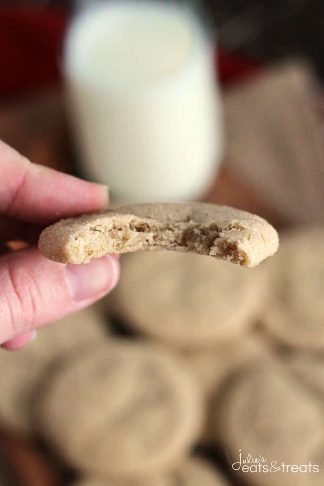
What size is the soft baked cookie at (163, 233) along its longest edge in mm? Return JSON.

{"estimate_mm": 68}

